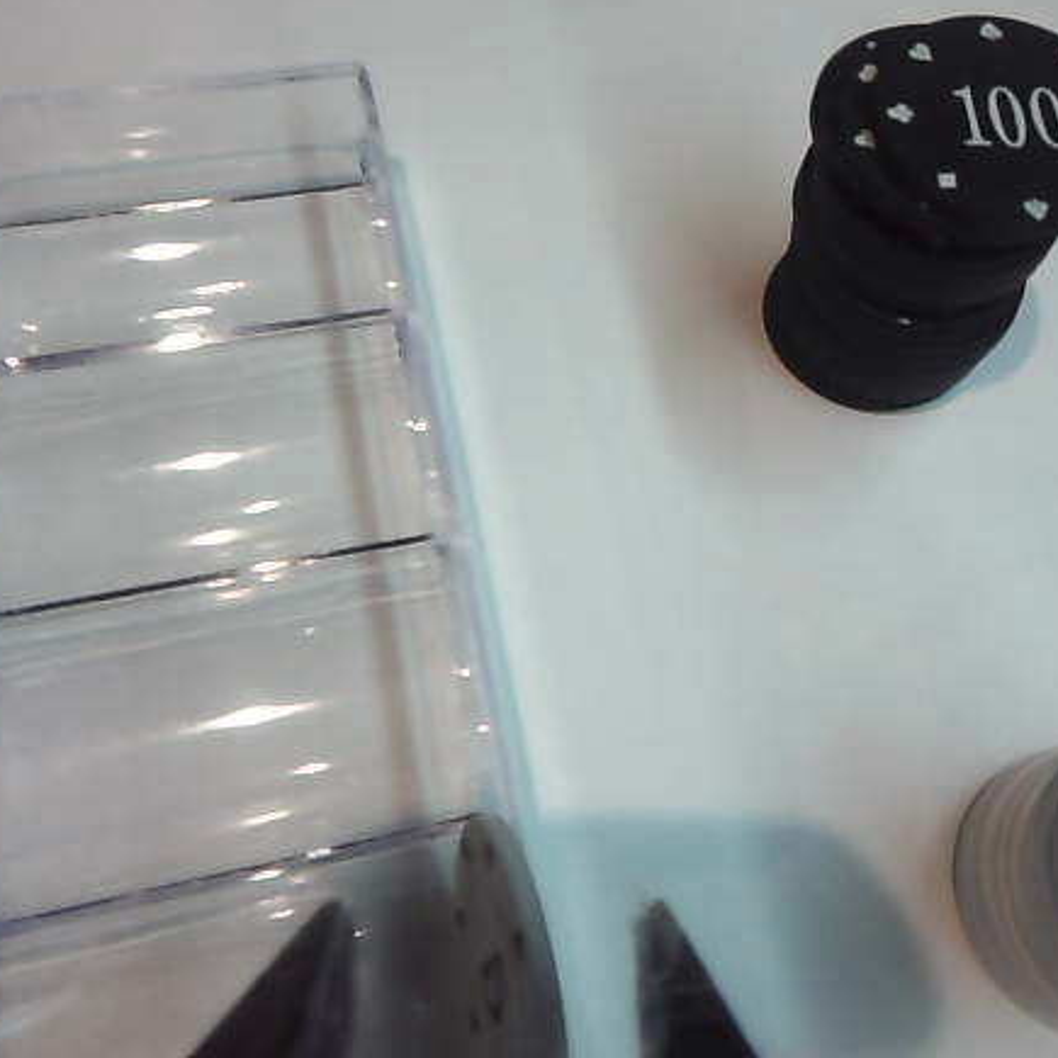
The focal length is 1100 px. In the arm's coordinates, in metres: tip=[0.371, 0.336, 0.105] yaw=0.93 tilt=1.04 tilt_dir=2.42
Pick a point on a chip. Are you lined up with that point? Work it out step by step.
Chip: pixel (502, 961)
Spot straight below the gripper: (482, 933)
Gap right in the picture ~ 0.002 m
Gap up in the picture ~ -0.003 m
Picture right, in the arm's axes = (cos(yaw), sin(yaw)) = (cos(0.93), sin(0.93)) = (0.598, 0.802)
Picture up, in the arm's axes = (-sin(yaw), cos(yaw)) = (-0.802, 0.598)
Move = gap right * picture right + gap up * picture up = 0.002 * (0.598, 0.802) + (-0.003) * (-0.802, 0.598) = (0.004, 0.000) m
Goal = tip + move = (0.371, 0.336) + (0.004, 0.000) = (0.375, 0.336) m
Distance to move = sqrt(0.004**2 + 0.000**2) = 0.004 m
Lined up (within 0.02 m)? 0.004 < 0.02, so yes
